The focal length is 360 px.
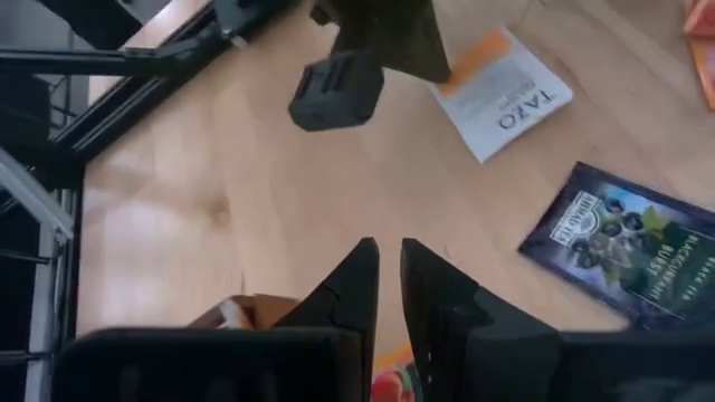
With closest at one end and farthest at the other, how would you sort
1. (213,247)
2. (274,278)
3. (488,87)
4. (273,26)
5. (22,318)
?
1. (488,87)
2. (274,278)
3. (213,247)
4. (273,26)
5. (22,318)

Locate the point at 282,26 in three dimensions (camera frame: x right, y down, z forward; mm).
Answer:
(-78, -188, 390)

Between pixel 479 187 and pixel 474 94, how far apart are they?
7.1cm

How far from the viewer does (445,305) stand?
67mm

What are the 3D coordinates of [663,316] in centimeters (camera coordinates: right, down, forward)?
(15.0, 5.6, 17.3)

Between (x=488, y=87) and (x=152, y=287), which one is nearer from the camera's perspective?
(x=488, y=87)

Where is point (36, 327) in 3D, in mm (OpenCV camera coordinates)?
(-1695, 684, 1912)

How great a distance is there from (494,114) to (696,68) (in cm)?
10.7

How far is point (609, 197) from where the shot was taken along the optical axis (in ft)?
0.655

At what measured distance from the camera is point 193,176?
37.9 cm

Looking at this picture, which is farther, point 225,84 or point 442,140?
point 225,84

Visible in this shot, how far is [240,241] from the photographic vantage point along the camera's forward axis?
319 mm

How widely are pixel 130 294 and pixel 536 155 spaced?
393 millimetres

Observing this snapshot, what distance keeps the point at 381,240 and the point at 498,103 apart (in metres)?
0.125

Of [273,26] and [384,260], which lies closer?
[384,260]

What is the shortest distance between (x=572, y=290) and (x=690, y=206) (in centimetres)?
7.1

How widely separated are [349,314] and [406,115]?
237 millimetres

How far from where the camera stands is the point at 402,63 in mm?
229

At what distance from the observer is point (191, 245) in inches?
13.69

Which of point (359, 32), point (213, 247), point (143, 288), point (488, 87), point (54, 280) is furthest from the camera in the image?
point (54, 280)

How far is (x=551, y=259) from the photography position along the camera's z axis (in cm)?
20.3

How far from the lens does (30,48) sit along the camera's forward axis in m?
0.371

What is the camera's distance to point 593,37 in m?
0.232
